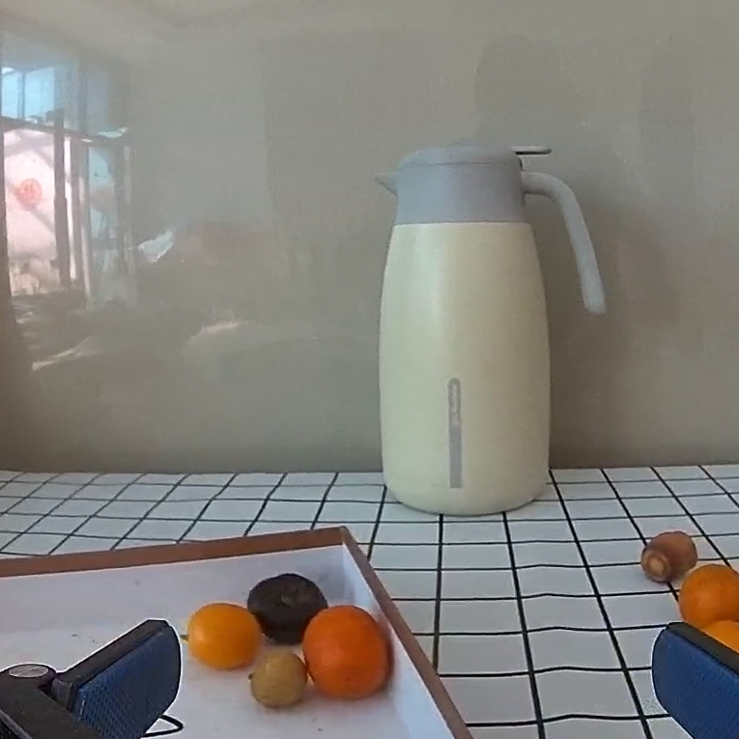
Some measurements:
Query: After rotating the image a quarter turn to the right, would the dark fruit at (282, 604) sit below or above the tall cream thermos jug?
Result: above
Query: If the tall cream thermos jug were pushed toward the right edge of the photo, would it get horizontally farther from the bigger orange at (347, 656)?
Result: yes
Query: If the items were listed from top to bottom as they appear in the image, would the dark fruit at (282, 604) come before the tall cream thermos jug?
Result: no
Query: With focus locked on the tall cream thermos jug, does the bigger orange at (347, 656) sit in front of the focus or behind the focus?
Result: in front of the focus
